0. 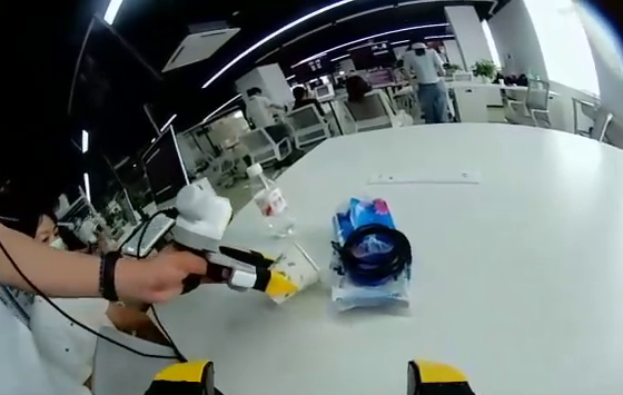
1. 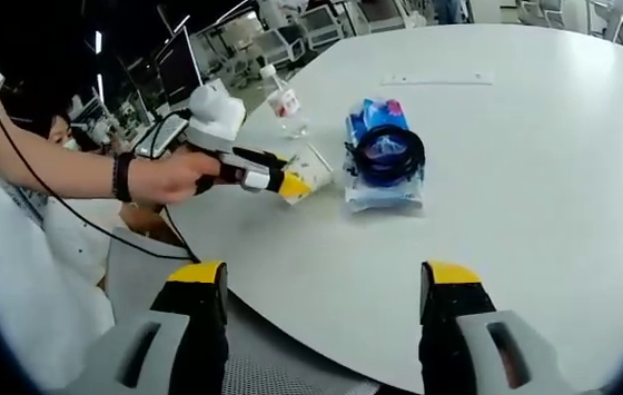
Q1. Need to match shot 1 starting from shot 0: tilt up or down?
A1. down

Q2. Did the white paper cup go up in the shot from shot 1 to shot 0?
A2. no

